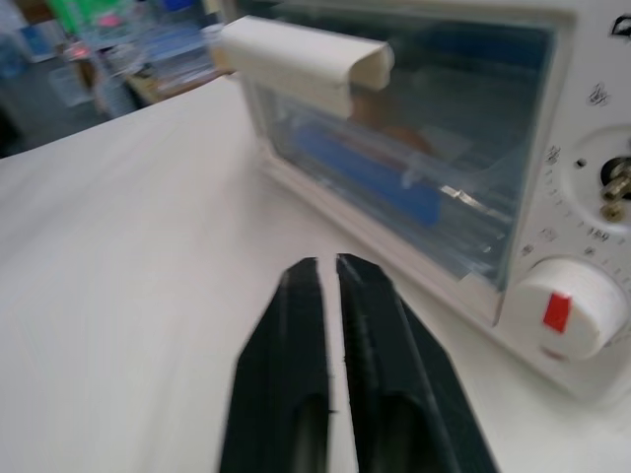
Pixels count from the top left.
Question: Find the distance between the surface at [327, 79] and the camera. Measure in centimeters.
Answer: roughly 18.4 centimeters

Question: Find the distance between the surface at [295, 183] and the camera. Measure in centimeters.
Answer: roughly 35.6 centimeters

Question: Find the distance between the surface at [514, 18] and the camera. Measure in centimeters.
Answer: roughly 13.4 centimeters

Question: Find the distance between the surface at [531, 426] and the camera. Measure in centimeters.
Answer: roughly 19.4 centimeters

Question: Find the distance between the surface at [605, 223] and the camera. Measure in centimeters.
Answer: roughly 14.0 centimeters

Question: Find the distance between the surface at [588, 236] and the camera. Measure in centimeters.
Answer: roughly 14.8 centimeters

